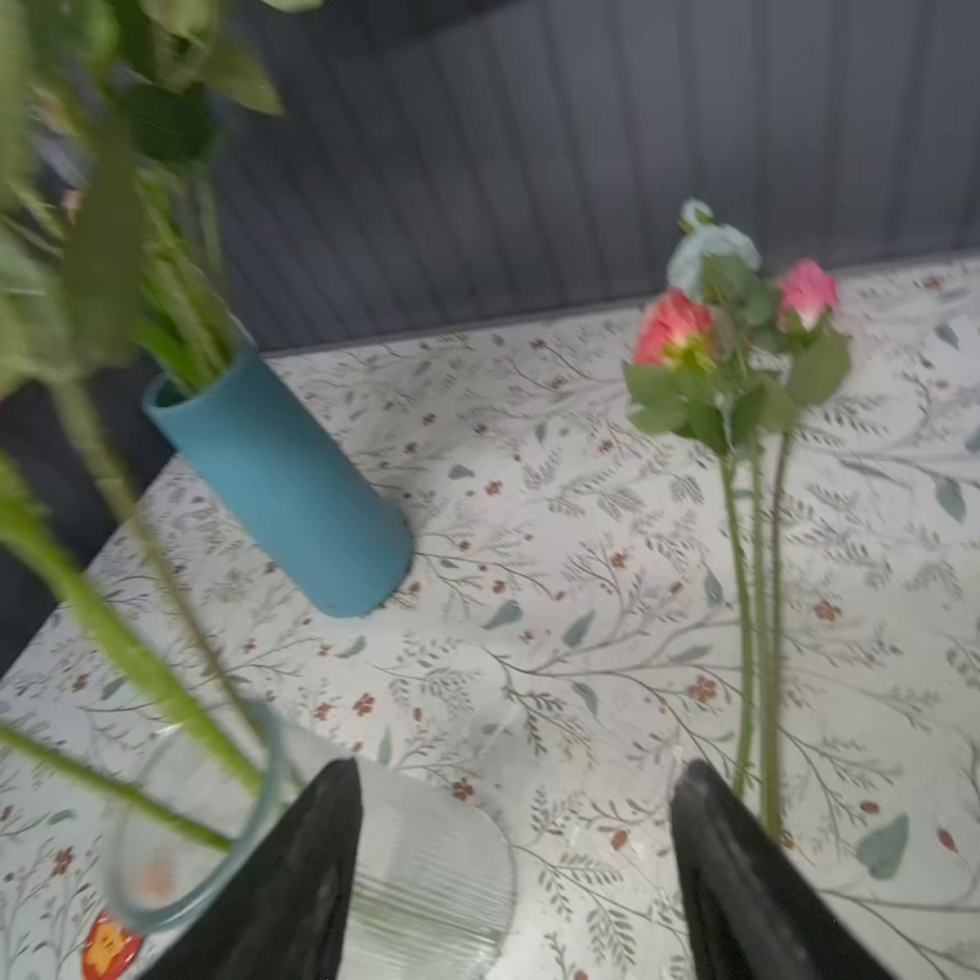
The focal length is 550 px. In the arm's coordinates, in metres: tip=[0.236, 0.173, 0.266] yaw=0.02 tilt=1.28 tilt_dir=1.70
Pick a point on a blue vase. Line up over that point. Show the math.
Blue vase: at (249, 437)
Going straight down, the gripper lands at: (685, 967)
Offset right in the image ≈ -0.195 m
Offset up in the image ≈ 0.231 m
Image right, in the arm's axes = (cos(yaw), sin(yaw)) = (cos(0.02), sin(0.02)) = (1.000, 0.020)
Image up, in the arm's axes = (-sin(yaw), cos(yaw)) = (-0.020, 1.000)
Move = offset right * image right + offset up * image up = -0.195 * (1.000, 0.020) + 0.231 * (-0.020, 1.000) = (-0.200, 0.227) m
New position = tip + move = (0.236, 0.173) + (-0.200, 0.227) = (0.036, 0.400) m
Distance to move = sqrt((-0.200)^2 + 0.227^2) = 0.303 m
Lined up already (within 0.02 m)? 0.303 >= 0.02, so no
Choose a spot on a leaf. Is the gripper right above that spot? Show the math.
Leaf: at (881, 848)
Going straight down, the gripper lands at: (685, 967)
Offset right in the image ≈ 0.103 m
Offset up in the image ≈ 0.038 m
Image right, in the arm's axes = (cos(yaw), sin(yaw)) = (cos(0.02), sin(0.02)) = (1.000, 0.020)
Image up, in the arm's axes = (-sin(yaw), cos(yaw)) = (-0.020, 1.000)
Move = offset right * image right + offset up * image up = 0.103 * (1.000, 0.020) + 0.038 * (-0.020, 1.000) = (0.102, 0.040) m
New position = tip + move = (0.236, 0.173) + (0.102, 0.040) = (0.338, 0.213) m
Distance to move = sqrt(0.102^2 + 0.040^2) = 0.110 m
Lined up (within 0.02 m)? 0.110 >= 0.02, so no
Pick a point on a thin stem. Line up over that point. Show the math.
Thin stem: at (728, 467)
Going straight down, the gripper lands at: (685, 967)
Offset right in the image ≈ 0.097 m
Offset up in the image ≈ 0.277 m
Image right, in the arm's axes = (cos(yaw), sin(yaw)) = (cos(0.02), sin(0.02)) = (1.000, 0.020)
Image up, in the arm's axes = (-sin(yaw), cos(yaw)) = (-0.020, 1.000)
Move = offset right * image right + offset up * image up = 0.097 * (1.000, 0.020) + 0.277 * (-0.020, 1.000) = (0.091, 0.279) m
New position = tip + move = (0.236, 0.173) + (0.091, 0.279) = (0.327, 0.452) m
Distance to move = sqrt(0.091^2 + 0.279^2) = 0.293 m
Lined up already (within 0.02 m)? 0.293 >= 0.02, so no
